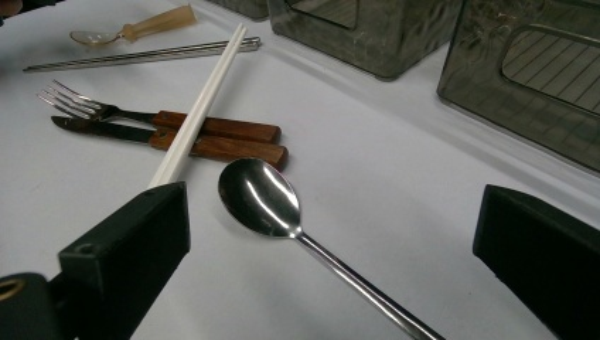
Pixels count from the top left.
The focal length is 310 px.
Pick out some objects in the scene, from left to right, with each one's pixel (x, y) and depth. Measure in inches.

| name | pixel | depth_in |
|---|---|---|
| white chopstick | [170, 169] | 7.1 |
| small beige-handled spoon | [183, 16] | 13.2 |
| wooden handled knife | [215, 148] | 7.6 |
| metal chopstick | [248, 44] | 11.7 |
| silver metal spoon | [252, 190] | 6.4 |
| transparent gray plastic bin | [382, 38] | 8.4 |
| transparent gray plastic bin | [529, 68] | 6.3 |

